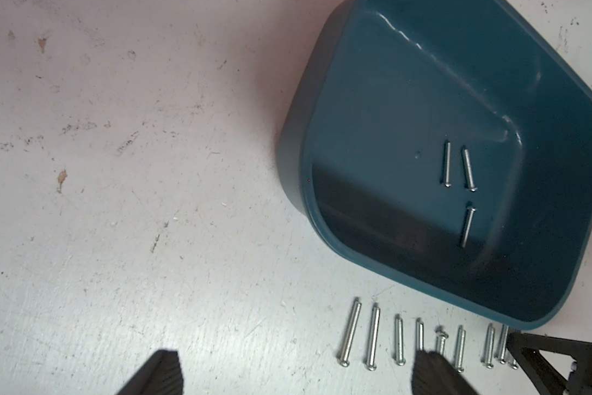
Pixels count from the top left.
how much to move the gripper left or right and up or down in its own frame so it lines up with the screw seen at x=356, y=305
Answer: right: 4.6 centimeters and down: 11.7 centimeters
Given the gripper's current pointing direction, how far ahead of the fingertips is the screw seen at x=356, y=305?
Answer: 13.2 centimeters
